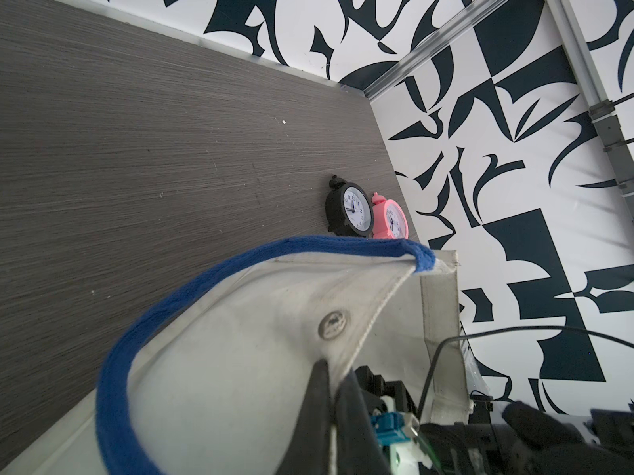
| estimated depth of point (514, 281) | 691 mm. |
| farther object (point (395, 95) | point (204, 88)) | Point (395, 95). |
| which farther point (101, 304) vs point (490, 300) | Point (490, 300). |
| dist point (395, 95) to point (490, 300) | 628 mm. |
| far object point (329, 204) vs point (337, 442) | Point (329, 204). |
